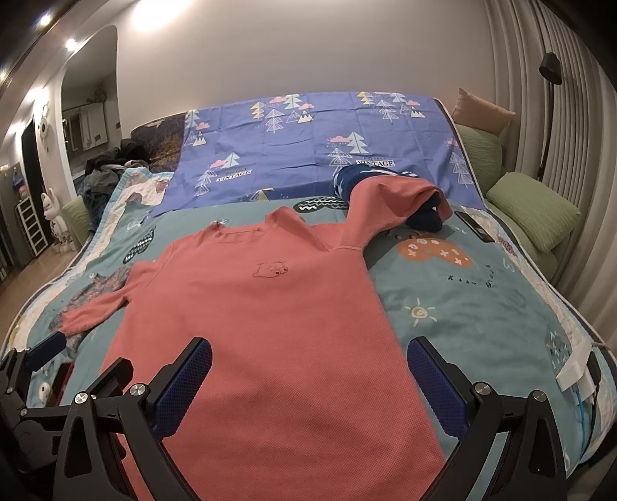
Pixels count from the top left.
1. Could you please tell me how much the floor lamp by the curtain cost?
I can't tell its price from the photo.
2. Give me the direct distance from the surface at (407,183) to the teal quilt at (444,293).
Just about 245 mm.
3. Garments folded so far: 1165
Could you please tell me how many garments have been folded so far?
1165 garments.
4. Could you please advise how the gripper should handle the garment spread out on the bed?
Grip the fabric gently by an edge and lift it slowly so it doesn't bunch up or stretch.
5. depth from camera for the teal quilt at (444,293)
Close to 288 mm.
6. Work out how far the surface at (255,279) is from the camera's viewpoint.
The depth is 315 mm.
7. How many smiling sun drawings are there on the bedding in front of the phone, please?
One sun drawing.
